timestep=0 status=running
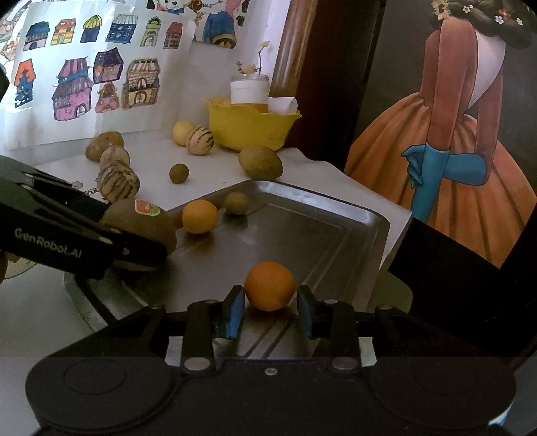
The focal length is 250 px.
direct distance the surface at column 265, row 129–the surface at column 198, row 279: 355 mm
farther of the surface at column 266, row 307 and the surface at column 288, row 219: the surface at column 288, row 219
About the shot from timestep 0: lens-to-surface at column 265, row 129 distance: 453 mm
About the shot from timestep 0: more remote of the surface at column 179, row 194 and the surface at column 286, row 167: the surface at column 286, row 167
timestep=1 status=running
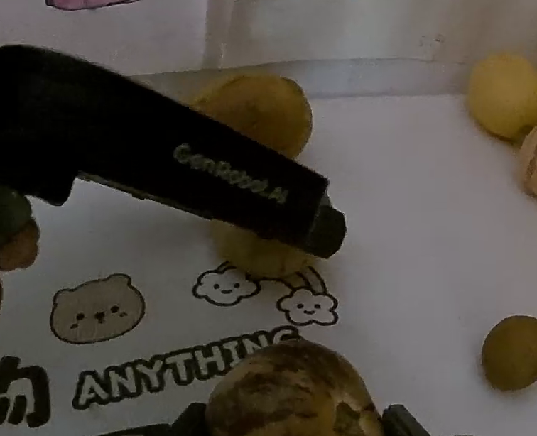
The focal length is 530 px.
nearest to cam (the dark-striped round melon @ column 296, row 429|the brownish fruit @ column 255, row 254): the dark-striped round melon
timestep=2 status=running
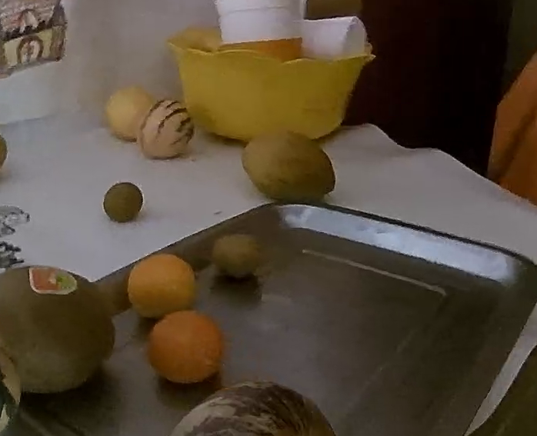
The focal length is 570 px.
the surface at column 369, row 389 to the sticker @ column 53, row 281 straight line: 147 mm
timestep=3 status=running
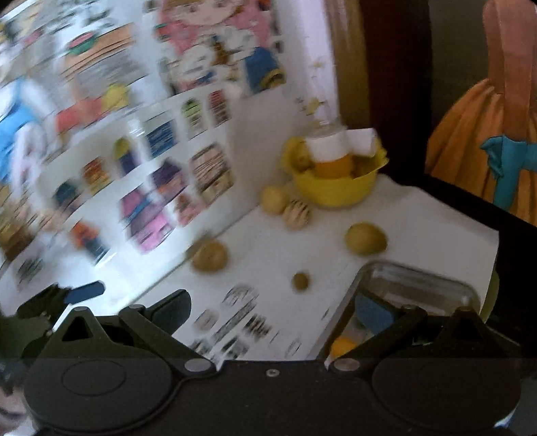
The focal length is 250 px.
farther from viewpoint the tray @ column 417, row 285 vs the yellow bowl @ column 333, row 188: the yellow bowl
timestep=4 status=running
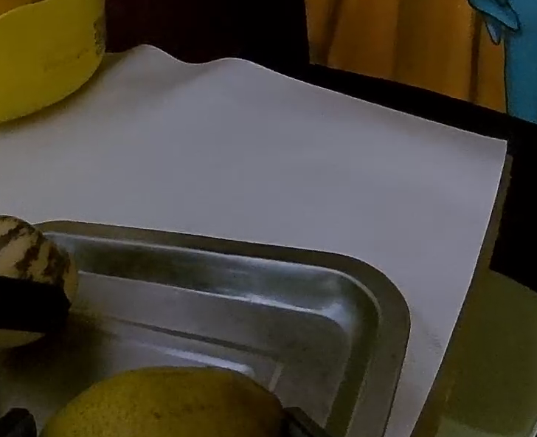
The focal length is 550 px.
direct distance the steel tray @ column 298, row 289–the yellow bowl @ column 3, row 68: 258 mm
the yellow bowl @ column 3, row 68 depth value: 334 mm
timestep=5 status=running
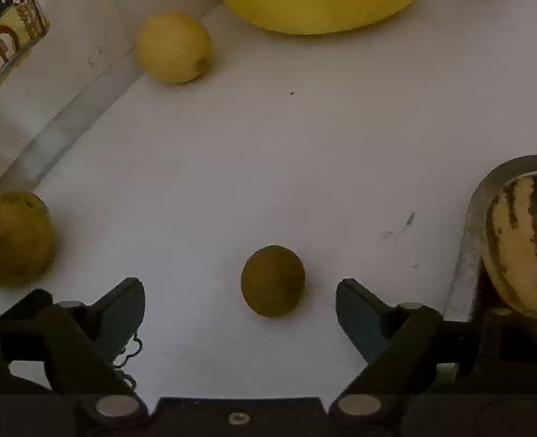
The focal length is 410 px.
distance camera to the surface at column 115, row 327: 109 mm
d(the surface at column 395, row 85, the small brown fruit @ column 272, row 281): 148 mm
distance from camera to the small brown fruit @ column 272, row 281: 166 mm
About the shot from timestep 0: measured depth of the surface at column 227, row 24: 429 mm
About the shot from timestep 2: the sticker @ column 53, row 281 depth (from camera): 230 mm
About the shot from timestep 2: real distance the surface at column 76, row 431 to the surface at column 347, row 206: 293 mm
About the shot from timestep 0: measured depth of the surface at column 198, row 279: 189 mm
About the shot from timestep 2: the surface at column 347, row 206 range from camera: 452 mm
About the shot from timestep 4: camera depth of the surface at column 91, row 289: 237 mm
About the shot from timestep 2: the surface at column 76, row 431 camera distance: 215 mm
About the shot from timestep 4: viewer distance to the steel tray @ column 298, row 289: 217 mm
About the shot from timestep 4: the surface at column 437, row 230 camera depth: 276 mm
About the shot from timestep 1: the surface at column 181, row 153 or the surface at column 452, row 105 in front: the surface at column 181, row 153
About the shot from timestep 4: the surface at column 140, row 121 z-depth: 372 mm
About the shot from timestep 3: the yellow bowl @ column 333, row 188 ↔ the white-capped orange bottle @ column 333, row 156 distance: 63 mm
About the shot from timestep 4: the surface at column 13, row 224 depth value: 198 mm
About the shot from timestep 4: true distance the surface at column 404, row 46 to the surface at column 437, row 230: 384 mm
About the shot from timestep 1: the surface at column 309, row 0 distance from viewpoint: 281 mm
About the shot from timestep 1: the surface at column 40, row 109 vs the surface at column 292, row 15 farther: the surface at column 292, row 15
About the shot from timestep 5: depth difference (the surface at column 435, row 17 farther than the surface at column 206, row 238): 48 mm
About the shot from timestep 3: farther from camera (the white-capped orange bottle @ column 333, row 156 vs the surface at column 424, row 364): the white-capped orange bottle @ column 333, row 156
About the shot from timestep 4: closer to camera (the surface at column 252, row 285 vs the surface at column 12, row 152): the surface at column 252, row 285
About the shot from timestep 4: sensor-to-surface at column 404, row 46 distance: 596 mm
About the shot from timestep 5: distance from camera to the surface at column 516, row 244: 121 mm
